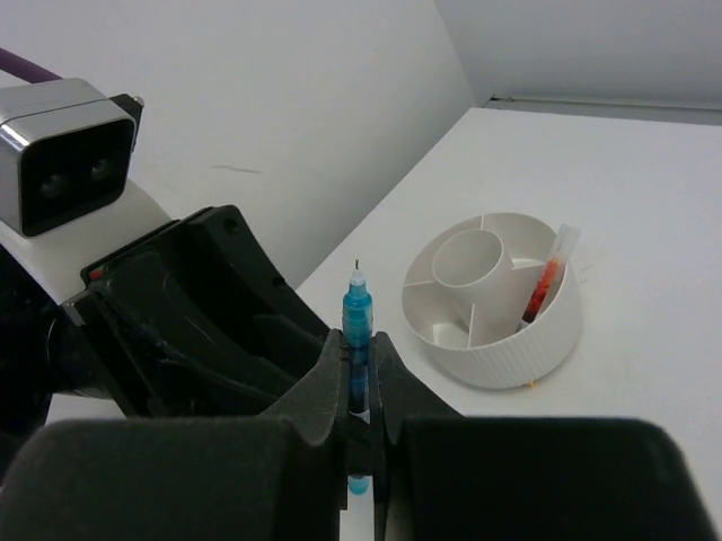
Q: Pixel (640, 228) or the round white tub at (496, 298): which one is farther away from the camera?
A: Looking at pixel (640, 228) and the round white tub at (496, 298), the one further back is pixel (640, 228).
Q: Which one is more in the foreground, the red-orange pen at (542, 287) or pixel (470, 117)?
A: Checking the red-orange pen at (542, 287) against pixel (470, 117), the one with less depth is the red-orange pen at (542, 287).
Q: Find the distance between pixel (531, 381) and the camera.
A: Pixel (531, 381) sits 15 inches from the camera.
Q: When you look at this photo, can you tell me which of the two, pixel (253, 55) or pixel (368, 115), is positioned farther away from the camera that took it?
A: Of the pair pixel (253, 55) and pixel (368, 115), the one farther out is pixel (368, 115).
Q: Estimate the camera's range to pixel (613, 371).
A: The z-distance from the camera to pixel (613, 371) is 14 inches.
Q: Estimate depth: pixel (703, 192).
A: The estimated depth of pixel (703, 192) from the camera is 17 inches.
